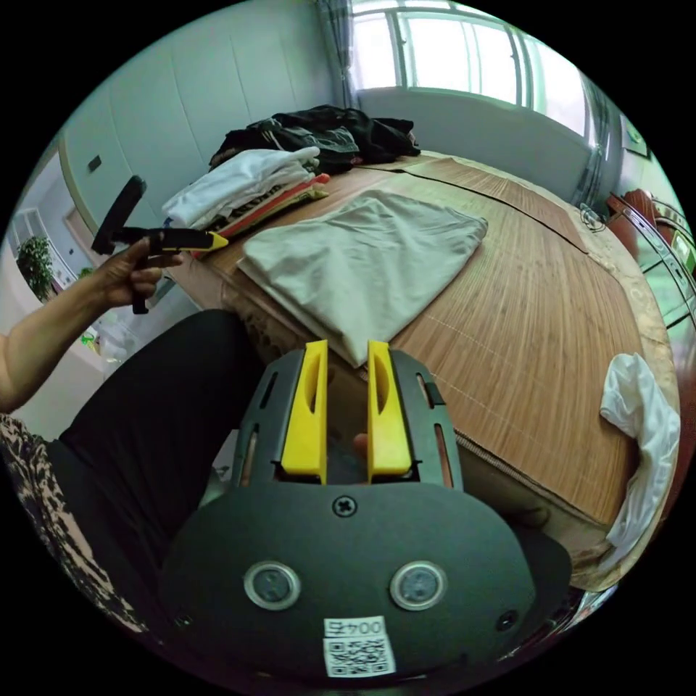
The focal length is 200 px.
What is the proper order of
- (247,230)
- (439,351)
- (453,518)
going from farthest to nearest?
1. (247,230)
2. (439,351)
3. (453,518)

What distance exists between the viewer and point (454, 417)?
17.9cm

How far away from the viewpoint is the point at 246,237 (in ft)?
1.369

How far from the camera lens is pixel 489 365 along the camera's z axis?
0.203 m

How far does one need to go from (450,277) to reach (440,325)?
9.9 centimetres

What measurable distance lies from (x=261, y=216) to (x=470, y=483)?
667 mm

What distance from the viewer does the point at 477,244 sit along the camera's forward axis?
304 mm

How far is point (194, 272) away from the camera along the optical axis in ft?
1.348

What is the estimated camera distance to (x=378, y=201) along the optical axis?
1.270ft

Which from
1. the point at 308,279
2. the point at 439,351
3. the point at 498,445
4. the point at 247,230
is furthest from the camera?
the point at 247,230

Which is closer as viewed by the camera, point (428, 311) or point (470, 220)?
point (428, 311)

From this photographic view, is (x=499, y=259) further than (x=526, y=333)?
Yes

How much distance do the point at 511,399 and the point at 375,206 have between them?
450 mm

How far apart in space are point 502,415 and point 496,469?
5.7 cm

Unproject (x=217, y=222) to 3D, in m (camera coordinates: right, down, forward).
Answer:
(-0.308, -0.305, 0.351)

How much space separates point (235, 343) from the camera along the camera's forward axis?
28.1 cm

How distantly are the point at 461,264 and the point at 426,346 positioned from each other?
0.180m

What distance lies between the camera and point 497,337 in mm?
222

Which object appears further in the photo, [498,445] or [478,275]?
[478,275]

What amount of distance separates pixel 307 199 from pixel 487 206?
1.830ft

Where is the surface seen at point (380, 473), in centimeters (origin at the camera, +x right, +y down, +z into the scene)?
(1.0, 4.0, 6.0)

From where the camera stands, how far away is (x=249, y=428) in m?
0.070

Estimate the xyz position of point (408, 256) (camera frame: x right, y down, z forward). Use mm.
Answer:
(97, -160, 303)
